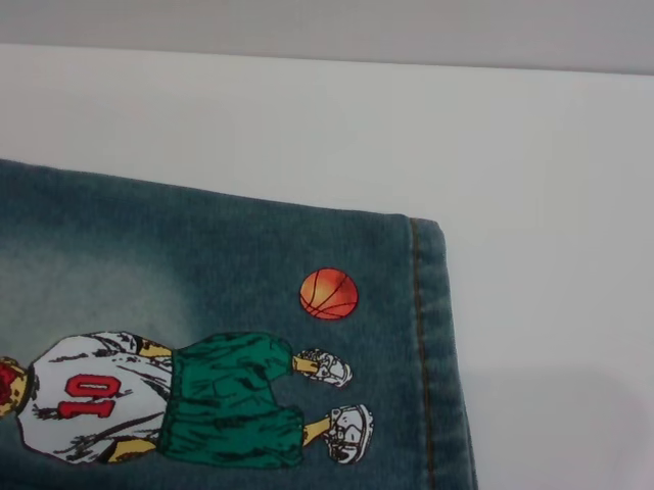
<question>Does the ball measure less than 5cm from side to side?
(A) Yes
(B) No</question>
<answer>(A)</answer>
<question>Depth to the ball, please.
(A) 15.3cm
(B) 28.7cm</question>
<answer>(B)</answer>
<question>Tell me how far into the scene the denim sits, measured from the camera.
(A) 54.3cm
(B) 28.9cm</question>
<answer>(B)</answer>
